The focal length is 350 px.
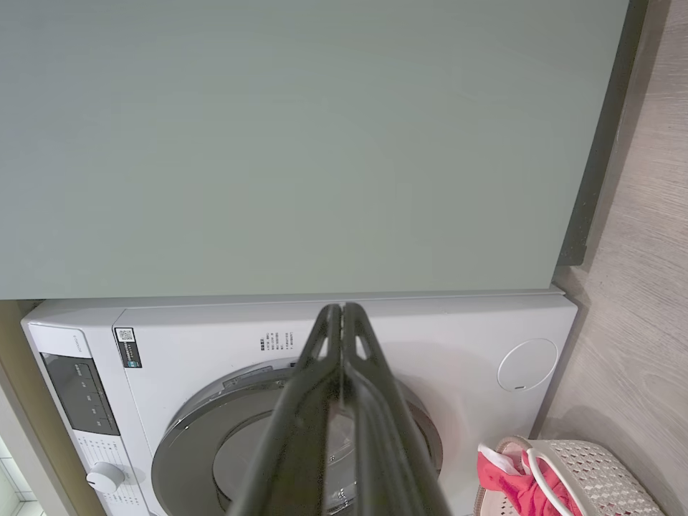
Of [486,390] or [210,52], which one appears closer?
[210,52]

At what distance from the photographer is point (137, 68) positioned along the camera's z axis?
1.294 feet

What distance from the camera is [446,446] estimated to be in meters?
0.65

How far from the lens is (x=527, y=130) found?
0.48m

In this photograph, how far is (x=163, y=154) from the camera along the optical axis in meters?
0.43

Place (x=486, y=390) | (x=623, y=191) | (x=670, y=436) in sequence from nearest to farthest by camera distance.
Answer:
(x=670, y=436) < (x=623, y=191) < (x=486, y=390)

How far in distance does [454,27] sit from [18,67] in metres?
0.49

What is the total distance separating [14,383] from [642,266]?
0.95m

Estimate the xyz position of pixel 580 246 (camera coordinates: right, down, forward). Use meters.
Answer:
(0.403, -0.020, 0.595)

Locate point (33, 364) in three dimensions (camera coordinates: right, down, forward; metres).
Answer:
(-0.485, 0.165, 0.518)

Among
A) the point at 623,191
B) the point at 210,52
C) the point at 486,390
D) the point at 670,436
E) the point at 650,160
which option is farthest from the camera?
the point at 486,390

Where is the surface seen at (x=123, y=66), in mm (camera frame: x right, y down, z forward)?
(-241, -210, 392)

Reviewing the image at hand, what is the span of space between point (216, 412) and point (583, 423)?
62.8 centimetres

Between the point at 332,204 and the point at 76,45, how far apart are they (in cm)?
32.9

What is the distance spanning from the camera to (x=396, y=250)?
510 millimetres

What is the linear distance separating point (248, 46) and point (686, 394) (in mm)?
692

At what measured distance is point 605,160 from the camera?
0.55 meters

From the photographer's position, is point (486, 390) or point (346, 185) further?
point (486, 390)

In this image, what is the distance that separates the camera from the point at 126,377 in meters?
0.51

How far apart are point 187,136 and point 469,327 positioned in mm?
483

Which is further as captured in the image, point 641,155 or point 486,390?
point 486,390

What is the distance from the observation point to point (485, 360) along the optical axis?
589 mm

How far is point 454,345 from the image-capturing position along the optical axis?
1.860 ft
